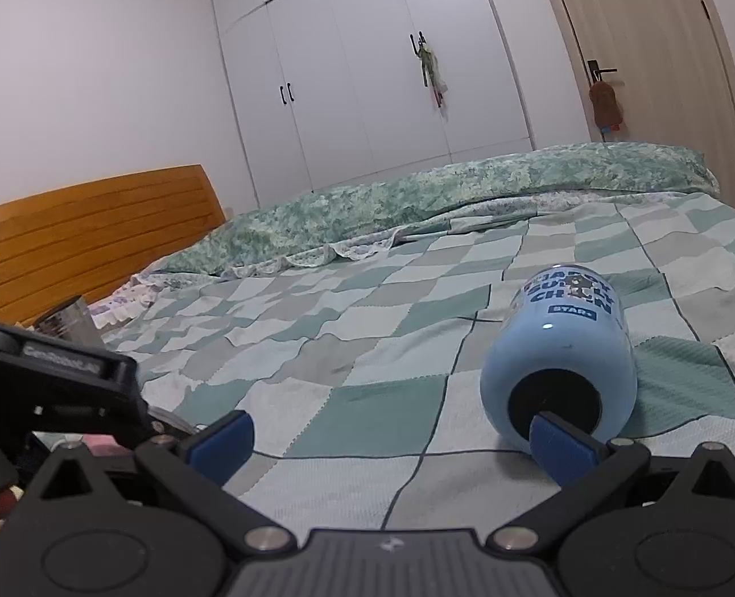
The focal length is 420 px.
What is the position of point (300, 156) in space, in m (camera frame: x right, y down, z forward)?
(-0.408, -0.845, 2.410)

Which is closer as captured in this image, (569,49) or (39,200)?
(39,200)

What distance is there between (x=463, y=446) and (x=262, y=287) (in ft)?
2.56

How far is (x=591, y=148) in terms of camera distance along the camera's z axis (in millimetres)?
917

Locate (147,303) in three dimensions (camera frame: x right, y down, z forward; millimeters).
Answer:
(-698, 12, 1215)

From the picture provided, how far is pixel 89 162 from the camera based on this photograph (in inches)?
61.54

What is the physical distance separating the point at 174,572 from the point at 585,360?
0.17 metres

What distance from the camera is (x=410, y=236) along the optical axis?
965 mm

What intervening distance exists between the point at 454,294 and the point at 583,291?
1.024 ft

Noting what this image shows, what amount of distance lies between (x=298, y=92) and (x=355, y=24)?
0.53 m

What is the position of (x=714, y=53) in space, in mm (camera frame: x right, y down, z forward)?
(1690, -1263, 1291)

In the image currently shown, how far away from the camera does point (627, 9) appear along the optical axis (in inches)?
56.11

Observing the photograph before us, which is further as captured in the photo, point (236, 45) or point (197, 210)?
point (236, 45)

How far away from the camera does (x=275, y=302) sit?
754 mm

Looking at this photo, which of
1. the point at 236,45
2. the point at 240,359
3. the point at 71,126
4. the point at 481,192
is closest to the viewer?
the point at 240,359

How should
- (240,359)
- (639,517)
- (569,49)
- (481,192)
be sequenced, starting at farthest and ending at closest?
(569,49) > (481,192) > (240,359) > (639,517)

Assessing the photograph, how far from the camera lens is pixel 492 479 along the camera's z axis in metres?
0.19

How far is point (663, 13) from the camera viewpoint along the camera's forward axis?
134.3 centimetres

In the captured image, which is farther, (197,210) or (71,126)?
(197,210)

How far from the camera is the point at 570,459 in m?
0.10

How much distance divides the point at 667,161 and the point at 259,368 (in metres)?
0.99

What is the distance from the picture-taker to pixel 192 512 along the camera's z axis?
0.06 m

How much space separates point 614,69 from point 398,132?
118.1 cm
